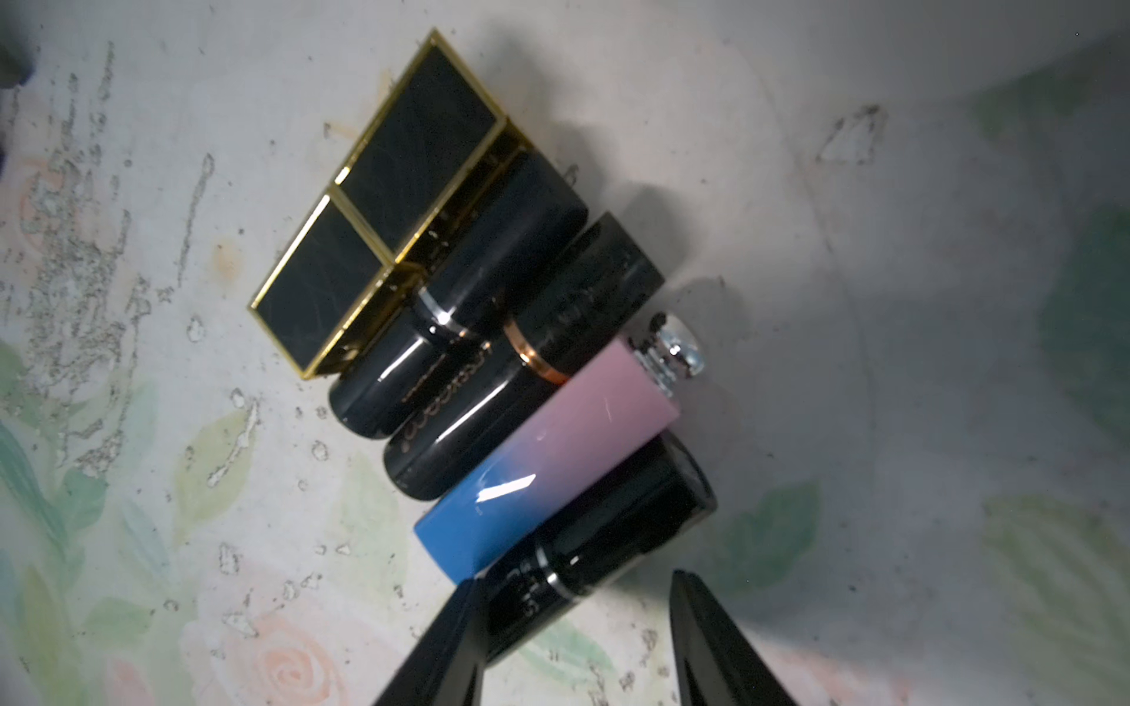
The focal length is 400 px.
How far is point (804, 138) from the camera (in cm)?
8.3
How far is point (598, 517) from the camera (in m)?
0.086
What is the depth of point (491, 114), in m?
0.076
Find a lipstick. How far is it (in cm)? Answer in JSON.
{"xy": [602, 277], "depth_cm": 8.0}
